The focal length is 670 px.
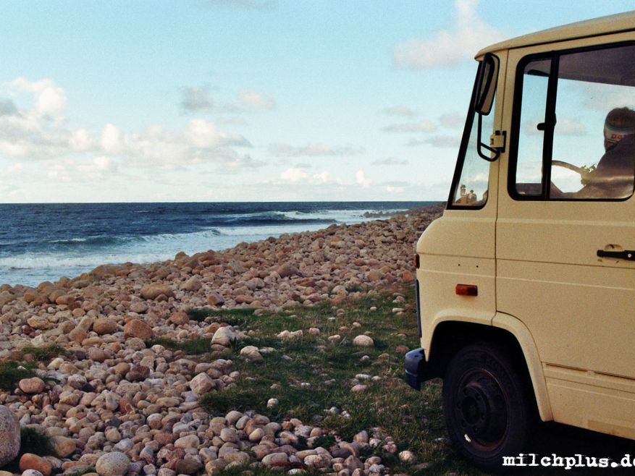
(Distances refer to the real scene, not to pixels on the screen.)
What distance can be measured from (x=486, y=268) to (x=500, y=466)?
143 cm

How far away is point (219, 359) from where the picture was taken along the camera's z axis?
8.08 metres

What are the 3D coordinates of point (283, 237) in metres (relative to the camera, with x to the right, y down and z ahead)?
(-1.26, -0.01, 24.80)

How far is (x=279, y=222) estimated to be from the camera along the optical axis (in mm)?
60092

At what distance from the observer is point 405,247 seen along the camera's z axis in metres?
19.5

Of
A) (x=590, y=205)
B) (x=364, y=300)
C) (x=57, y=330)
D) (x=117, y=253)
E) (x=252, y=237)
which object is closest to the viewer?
(x=590, y=205)

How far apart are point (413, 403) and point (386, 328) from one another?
3.44 m

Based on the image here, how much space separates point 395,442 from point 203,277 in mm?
10429

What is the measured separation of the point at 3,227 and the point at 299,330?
5257 centimetres

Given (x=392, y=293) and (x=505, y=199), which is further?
(x=392, y=293)

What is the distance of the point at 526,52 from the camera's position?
4626 millimetres

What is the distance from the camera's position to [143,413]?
21.5 feet

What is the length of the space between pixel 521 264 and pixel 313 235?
774 inches

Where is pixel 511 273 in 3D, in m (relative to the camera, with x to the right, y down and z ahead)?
(1.33, 0.25, 4.61)

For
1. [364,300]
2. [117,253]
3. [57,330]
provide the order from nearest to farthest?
1. [57,330]
2. [364,300]
3. [117,253]

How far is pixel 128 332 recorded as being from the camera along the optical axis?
368 inches

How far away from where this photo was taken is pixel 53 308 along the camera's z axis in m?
12.6

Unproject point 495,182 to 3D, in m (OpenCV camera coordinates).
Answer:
(1.25, -0.39, 4.72)

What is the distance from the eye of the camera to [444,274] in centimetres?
507

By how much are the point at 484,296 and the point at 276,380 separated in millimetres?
3243

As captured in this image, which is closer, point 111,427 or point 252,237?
point 111,427

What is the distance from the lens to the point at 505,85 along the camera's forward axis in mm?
4704

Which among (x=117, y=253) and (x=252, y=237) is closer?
(x=117, y=253)
